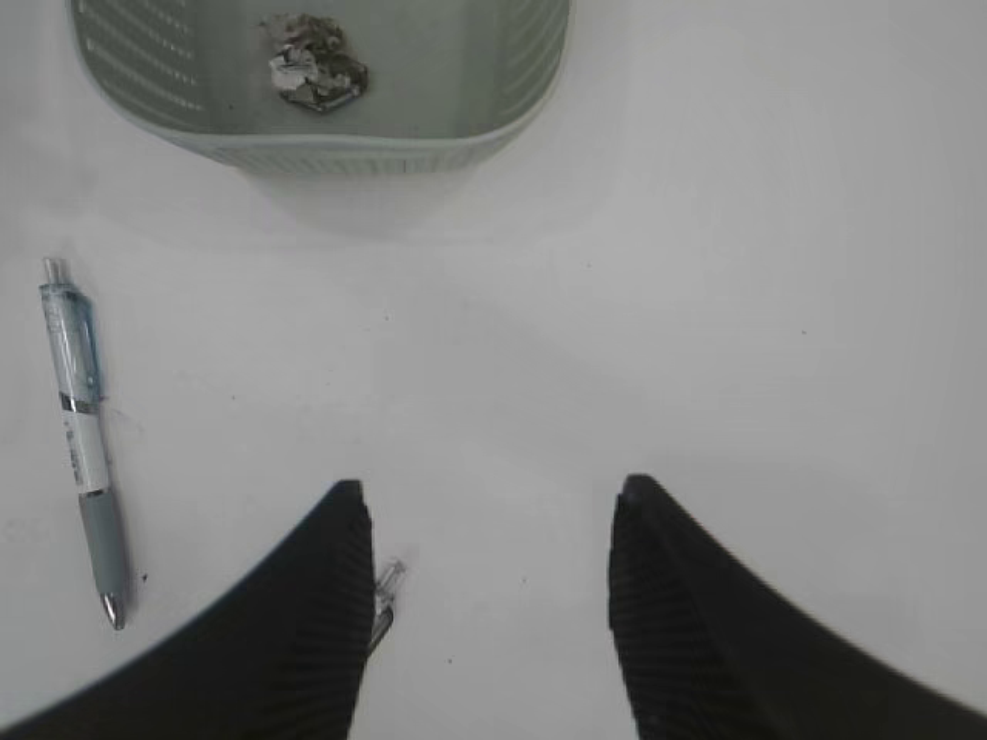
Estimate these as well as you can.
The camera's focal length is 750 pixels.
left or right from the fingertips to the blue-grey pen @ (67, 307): left
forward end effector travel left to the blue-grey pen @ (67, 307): 18.5 cm
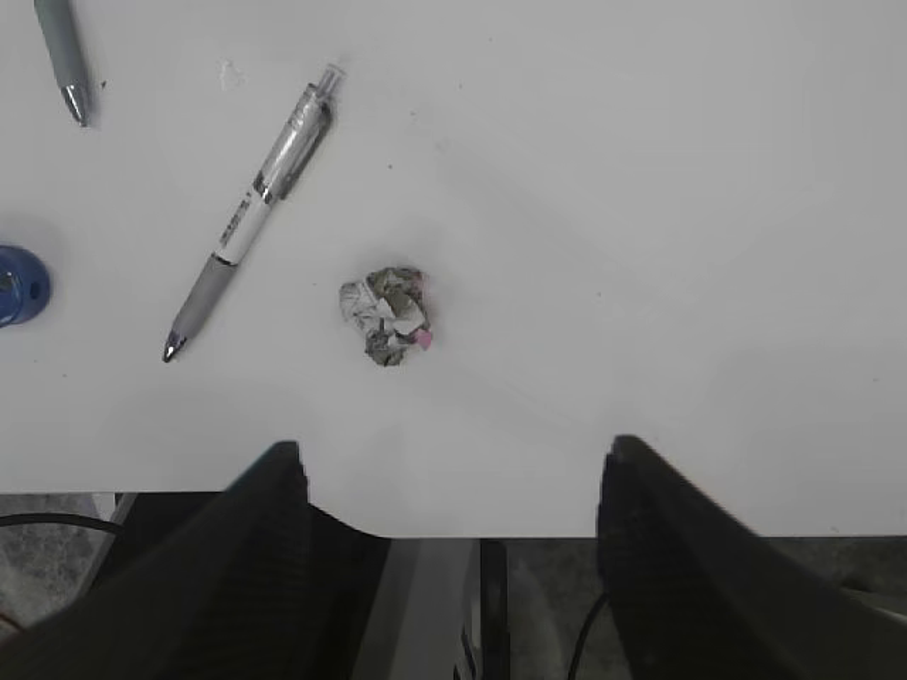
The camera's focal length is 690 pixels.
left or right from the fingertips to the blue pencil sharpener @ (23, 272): left
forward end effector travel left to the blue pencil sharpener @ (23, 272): 19.2 cm
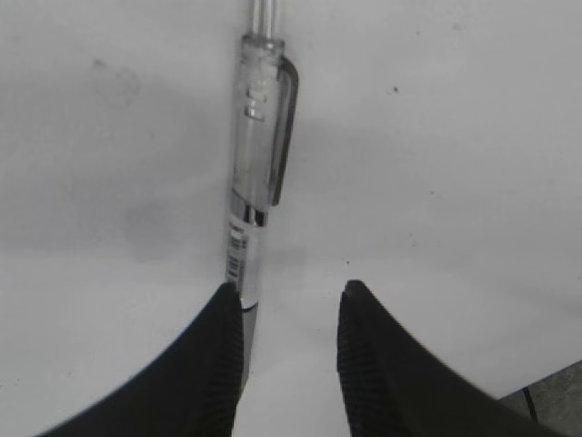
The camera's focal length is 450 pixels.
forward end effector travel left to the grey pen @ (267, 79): 1.5 cm
